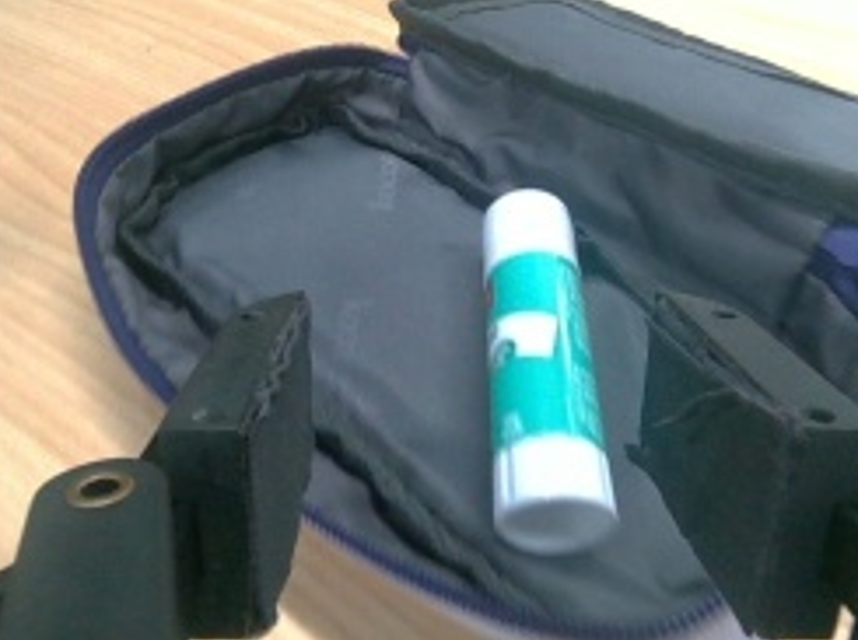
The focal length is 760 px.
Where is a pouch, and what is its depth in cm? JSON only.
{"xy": [288, 222], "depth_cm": 24.6}
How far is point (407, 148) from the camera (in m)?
0.265
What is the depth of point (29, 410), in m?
0.216
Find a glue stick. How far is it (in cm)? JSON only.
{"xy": [541, 379], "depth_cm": 17.0}
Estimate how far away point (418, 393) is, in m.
0.199
